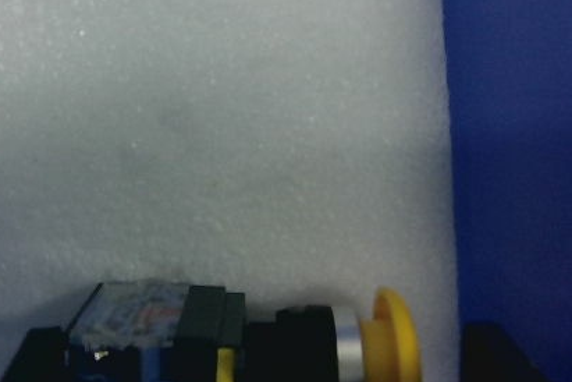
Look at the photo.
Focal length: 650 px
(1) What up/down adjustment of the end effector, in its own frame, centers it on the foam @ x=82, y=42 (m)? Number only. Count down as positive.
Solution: -0.073
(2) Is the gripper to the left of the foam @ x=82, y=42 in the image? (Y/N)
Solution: N
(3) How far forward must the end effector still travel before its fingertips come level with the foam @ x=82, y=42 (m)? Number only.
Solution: 0.015
